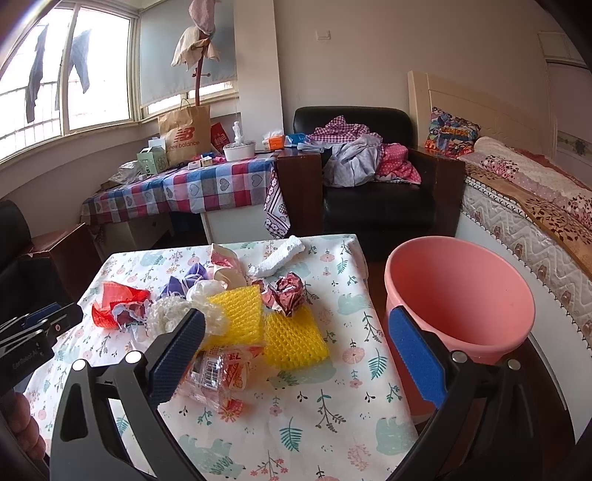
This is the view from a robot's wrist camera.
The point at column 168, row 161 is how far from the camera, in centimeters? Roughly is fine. approximately 122 cm
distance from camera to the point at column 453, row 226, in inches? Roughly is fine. approximately 40 in
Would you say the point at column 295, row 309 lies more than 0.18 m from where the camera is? yep
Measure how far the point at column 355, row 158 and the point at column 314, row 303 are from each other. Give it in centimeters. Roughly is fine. approximately 92 cm
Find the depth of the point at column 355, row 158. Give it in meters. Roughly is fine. approximately 1.02 m
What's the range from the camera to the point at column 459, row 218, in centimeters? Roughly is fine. approximately 100 cm
